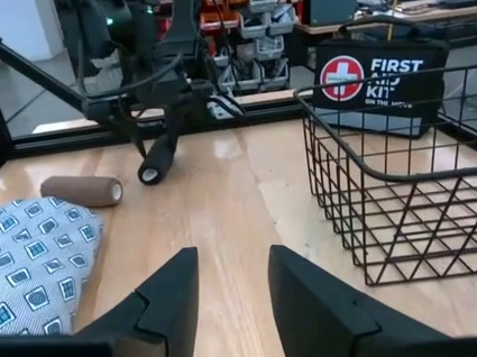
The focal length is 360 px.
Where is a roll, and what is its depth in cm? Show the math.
Position in the image: (86, 191)
Endpoints: (40, 191), (121, 191)
Span in the image = 121 - 40 = 81 px
Actual span ≈ 10.9 cm
Distance = focal length × actual span / span in the image = 360 × 10.9 / 81 = 48.4 cm
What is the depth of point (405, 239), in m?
0.349
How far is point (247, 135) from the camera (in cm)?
61.7
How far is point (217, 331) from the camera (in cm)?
28.8
